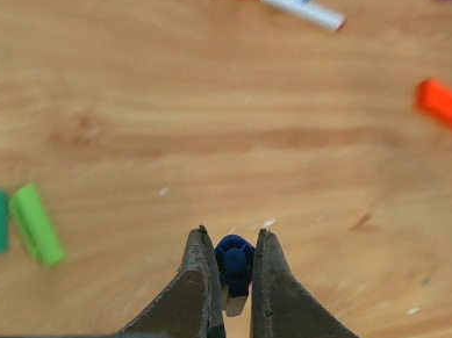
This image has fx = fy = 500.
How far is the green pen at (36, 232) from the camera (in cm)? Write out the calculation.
Actual size ≈ 4.1 cm
Edge pixels: (18, 189), (51, 265)
Size in the image = √((51 − 18)² + (265 − 189)²) = 83 px
Distance = focal length × actual size / size in the image = 500 × 4.1 / 83 = 24.7 cm
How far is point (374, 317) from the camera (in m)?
0.335
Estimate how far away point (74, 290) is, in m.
0.256
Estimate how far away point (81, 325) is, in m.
0.254
